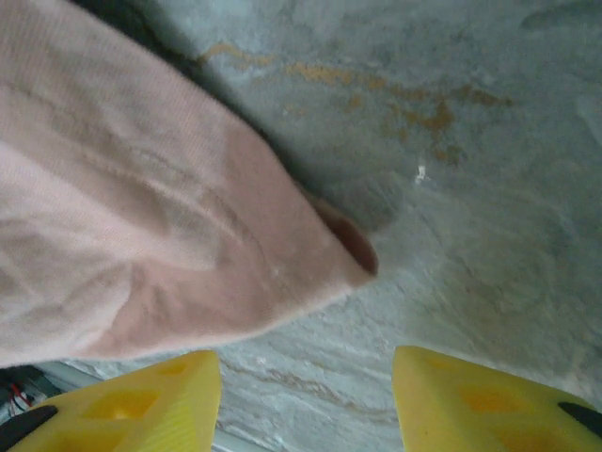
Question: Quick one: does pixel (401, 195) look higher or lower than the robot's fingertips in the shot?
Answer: Pixel (401, 195) is higher in the shot.

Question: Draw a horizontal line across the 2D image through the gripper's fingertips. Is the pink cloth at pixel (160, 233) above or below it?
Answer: In the 2D image, the pink cloth at pixel (160, 233) is above the gripper's fingertips.

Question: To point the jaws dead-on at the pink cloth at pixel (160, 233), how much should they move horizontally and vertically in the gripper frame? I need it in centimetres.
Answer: It's 3.8 centimetres to the left and 2.9 centimetres up.

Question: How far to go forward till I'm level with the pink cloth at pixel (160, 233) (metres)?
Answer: Roughly 0.018 metres.

